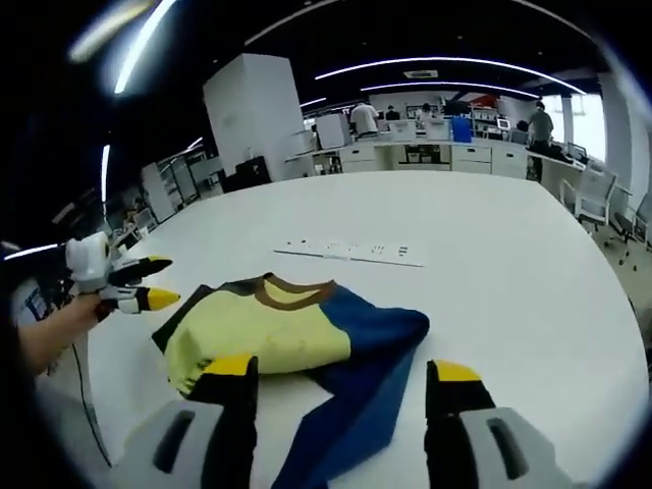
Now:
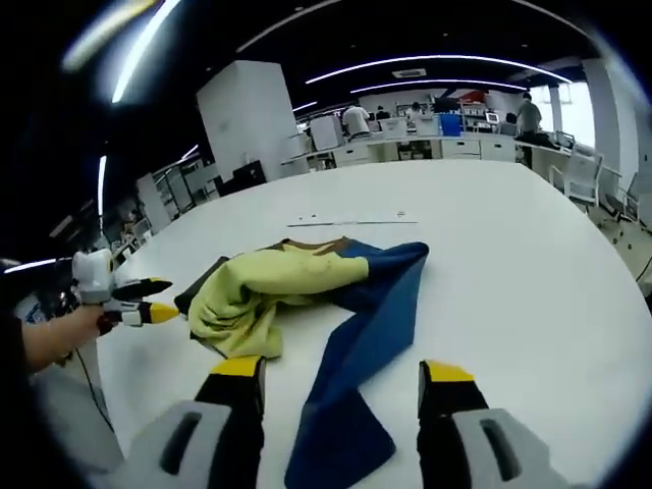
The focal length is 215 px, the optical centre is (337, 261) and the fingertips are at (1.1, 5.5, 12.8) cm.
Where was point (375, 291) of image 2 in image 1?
[365, 376]
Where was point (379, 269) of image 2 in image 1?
[364, 350]
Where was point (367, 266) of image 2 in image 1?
[349, 346]
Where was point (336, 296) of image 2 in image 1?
[317, 374]
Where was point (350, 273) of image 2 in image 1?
[329, 357]
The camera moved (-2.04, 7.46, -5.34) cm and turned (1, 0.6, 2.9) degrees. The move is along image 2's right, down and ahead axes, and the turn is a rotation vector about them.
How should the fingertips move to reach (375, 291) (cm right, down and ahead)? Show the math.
Match in image 1: (365, 376)
Lens distortion: too large to triangulate
Depth ≈ 22.6 cm
Right of the camera = (x - centre x) × depth / focal length = (375 - 337) × 22.6 / 215 = 4.0 cm
Down from the camera = (y - centre y) × depth / focal length = (291 - 261) × 22.6 / 215 = 3.2 cm
From the fingertips = (right, down, depth) - fingertips = (4.0, 3.2, 22.6) - (1.1, 5.5, 12.8) = (2.9, -2.3, 9.8) cm
Between the fingers? no
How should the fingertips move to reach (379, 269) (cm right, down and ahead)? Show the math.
Match in image 1: (364, 350)
Lens distortion: small
Without the rotation = (364, 350) rotated by (-1, -0.6, -2.9) degrees = (366, 353)
Disparity in y = 353 - 269 = 84 px
Pixels from centre = 353 - 261 = 92 px
Depth = (focal length × move down - pixels from centre × move ahead) / disparity = (215 × 7.46 - 92 × (-5.34)) / 84 = (1603.9 - (-491.28)) / 84 = 2095.18 / 84 = 24.9 cm
Right of the camera = (x - centre x) × depth / focal length = (379 - 337) × 24.9 / 215 = 4.9 cm
Down from the camera = (y - centre y) × depth / focal length = (269 - 261) × 24.9 / 215 = 0.9 cm
From the fingertips = (right, down, depth) - fingertips = (4.9, 0.9, 24.9) - (1.1, 5.5, 12.8) = (3.8, -4.6, 12.1) cm
Between the fingers? no
